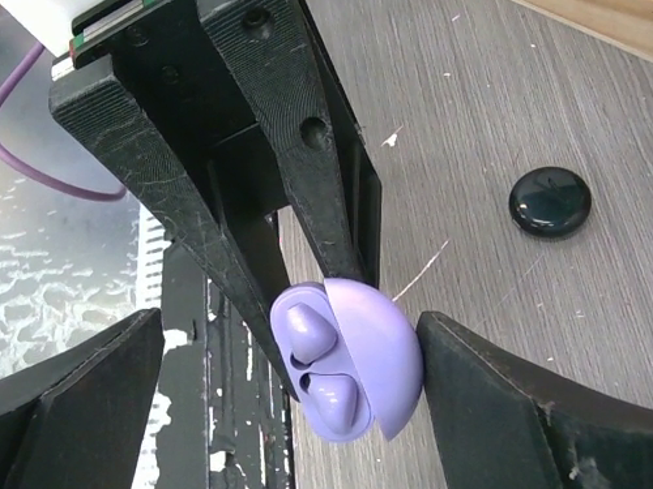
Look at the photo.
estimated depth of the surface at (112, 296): 43 centimeters.
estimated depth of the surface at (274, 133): 14 centimeters.
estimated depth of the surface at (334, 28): 47 centimeters.
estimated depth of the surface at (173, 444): 37 centimeters.
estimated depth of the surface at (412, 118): 41 centimeters.
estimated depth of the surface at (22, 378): 9 centimeters.
